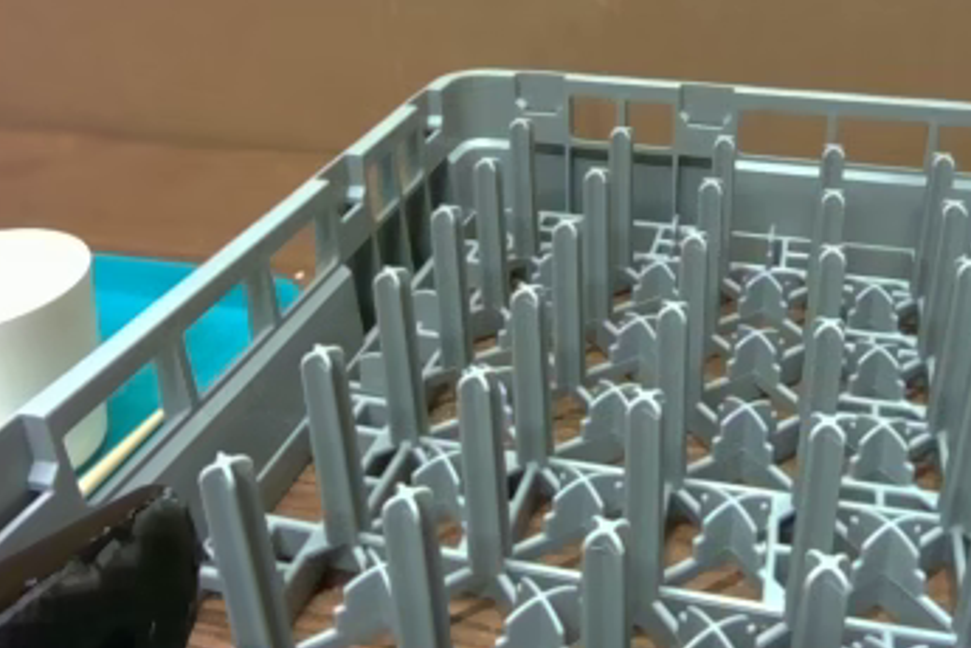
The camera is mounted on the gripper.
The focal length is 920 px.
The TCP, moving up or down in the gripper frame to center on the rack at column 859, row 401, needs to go 0.167 m down.
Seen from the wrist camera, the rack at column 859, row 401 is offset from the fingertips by 0.099 m right.
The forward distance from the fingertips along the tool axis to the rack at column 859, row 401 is 0.247 m.
